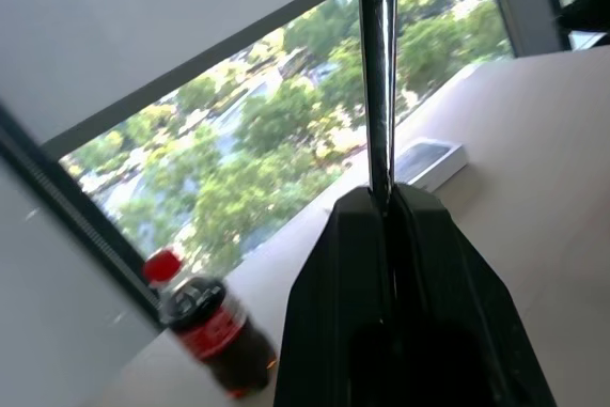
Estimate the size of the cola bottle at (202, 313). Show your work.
Physical span ≈ 14.5 cm
Opposite edges: (152, 258), (267, 384)
Span in pixels = √((267 - 152)² + (384 - 258)²) = 171 px
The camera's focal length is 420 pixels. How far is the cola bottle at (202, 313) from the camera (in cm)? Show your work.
Depth = focal length × physical span / span in pixels = 420 × 14.5 / 171 = 35.6 cm
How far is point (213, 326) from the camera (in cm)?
33.6
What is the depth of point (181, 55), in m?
0.817
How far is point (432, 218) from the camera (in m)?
0.074
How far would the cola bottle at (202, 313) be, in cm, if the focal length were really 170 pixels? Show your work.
Depth = focal length × physical span / span in pixels = 170 × 14.5 / 171 = 14.4 cm
